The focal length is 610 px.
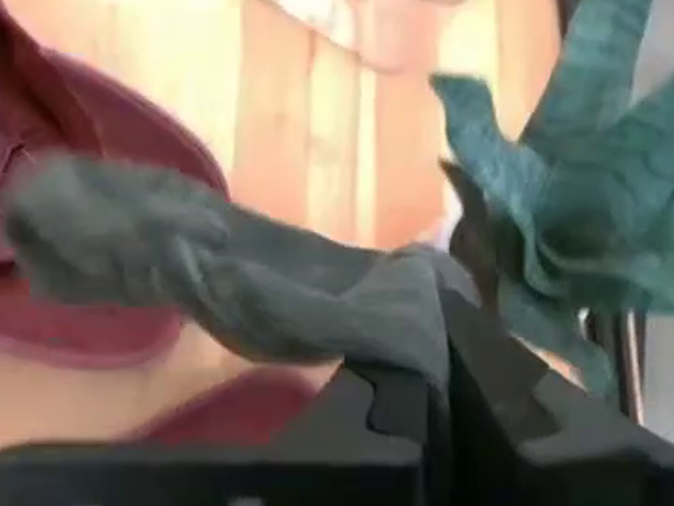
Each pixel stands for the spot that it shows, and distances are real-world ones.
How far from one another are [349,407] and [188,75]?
37.6 centimetres

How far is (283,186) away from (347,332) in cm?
31.7

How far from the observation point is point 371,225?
1.320 feet

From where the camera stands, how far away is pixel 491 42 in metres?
0.443

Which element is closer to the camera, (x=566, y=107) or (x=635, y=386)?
(x=566, y=107)

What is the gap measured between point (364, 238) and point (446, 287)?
0.977 ft

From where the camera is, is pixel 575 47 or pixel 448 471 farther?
pixel 575 47

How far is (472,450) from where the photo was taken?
0.238 ft

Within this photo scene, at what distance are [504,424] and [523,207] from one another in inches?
6.80

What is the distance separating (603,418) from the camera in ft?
0.204

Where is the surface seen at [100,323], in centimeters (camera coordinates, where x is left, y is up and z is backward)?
(13.2, -3.9, -34.5)

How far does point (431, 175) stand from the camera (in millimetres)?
415

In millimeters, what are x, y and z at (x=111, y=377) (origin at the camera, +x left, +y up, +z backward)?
(130, -72, -360)

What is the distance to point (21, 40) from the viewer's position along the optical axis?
32.9 cm

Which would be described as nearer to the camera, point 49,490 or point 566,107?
point 49,490

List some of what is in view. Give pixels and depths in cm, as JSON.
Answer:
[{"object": "grey-green hat", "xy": [388, 310], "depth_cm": 9.1}]

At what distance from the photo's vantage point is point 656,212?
249mm

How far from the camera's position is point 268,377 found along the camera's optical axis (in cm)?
33.5
